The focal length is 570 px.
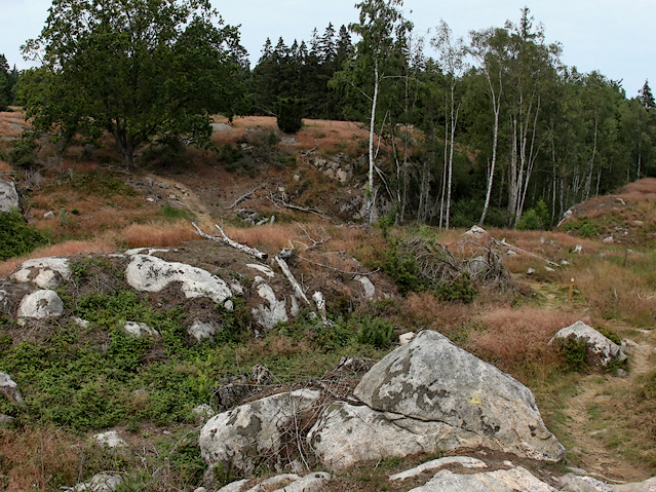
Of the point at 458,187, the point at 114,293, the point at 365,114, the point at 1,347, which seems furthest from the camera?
the point at 458,187

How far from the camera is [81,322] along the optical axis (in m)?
11.6

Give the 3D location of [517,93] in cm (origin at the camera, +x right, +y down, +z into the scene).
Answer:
(1124, -907, 3559)

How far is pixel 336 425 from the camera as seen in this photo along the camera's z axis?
740cm

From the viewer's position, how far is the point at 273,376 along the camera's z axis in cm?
1000

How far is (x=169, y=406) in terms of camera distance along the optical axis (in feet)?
32.0

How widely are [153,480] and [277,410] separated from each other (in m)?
1.90

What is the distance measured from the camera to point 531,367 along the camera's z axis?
36.8 feet

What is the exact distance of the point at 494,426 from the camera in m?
7.22

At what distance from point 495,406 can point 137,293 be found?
28.6 ft

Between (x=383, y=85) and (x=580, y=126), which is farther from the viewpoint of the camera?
(x=580, y=126)

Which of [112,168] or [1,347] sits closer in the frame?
[1,347]

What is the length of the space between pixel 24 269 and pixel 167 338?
426 centimetres

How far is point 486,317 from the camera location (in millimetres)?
14192

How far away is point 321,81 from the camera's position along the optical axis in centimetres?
6007

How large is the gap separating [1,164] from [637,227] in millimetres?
34764

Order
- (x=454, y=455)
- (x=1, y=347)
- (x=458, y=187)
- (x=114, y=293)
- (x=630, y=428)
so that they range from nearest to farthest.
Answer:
(x=454, y=455)
(x=630, y=428)
(x=1, y=347)
(x=114, y=293)
(x=458, y=187)

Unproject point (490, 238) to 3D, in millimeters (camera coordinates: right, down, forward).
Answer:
(6484, -280, 23804)

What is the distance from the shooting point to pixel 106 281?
13065mm

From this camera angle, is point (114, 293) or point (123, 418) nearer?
point (123, 418)

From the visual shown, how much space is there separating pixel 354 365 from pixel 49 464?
16.7ft

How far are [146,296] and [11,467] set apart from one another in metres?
5.75

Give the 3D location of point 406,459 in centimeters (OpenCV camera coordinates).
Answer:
(90, 251, 677)
